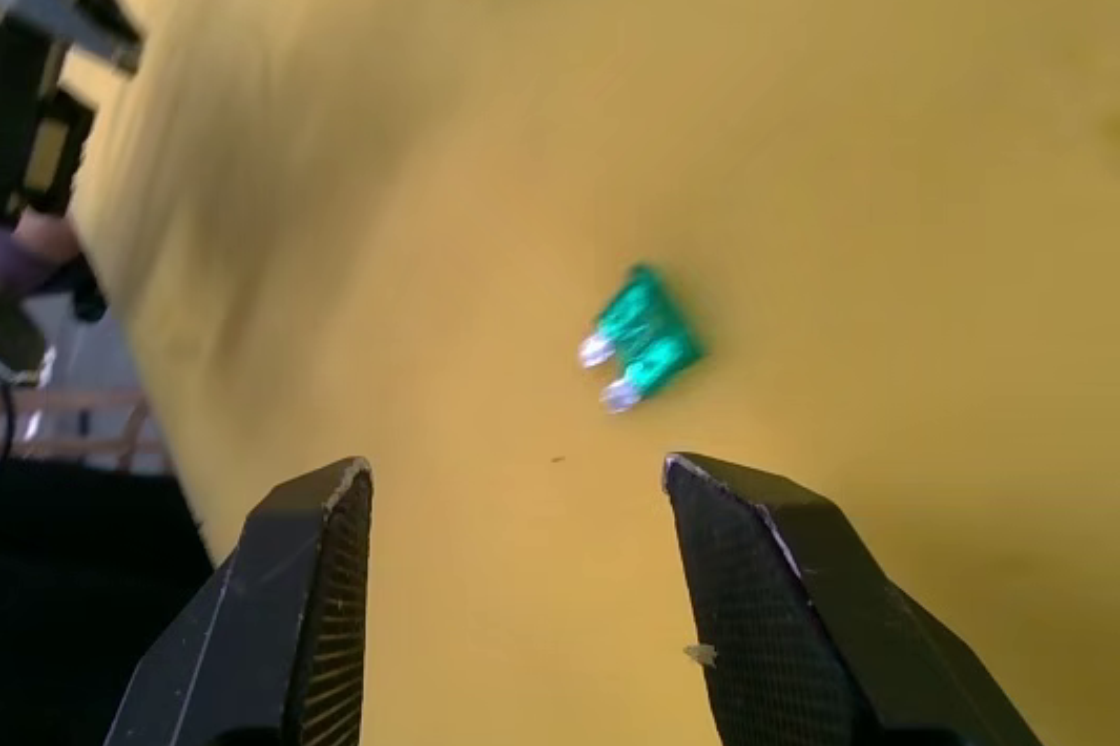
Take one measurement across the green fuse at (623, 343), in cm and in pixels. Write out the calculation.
Actual span ~ 1.9 cm
Edges: (585, 367), (678, 309)
Span in the image = sqrt((678 - 585)**2 + (367 - 309)**2) = 110 px
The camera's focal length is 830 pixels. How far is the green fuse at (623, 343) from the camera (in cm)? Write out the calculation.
Depth = focal length * actual span / span in the image = 830 * 1.9 / 110 = 14.3 cm
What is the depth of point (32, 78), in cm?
20.9
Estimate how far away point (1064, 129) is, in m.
0.093
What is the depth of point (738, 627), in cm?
7.9
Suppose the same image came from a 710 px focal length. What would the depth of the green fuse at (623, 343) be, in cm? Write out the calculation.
Depth = focal length * actual span / span in the image = 710 * 1.9 / 110 = 12.3 cm
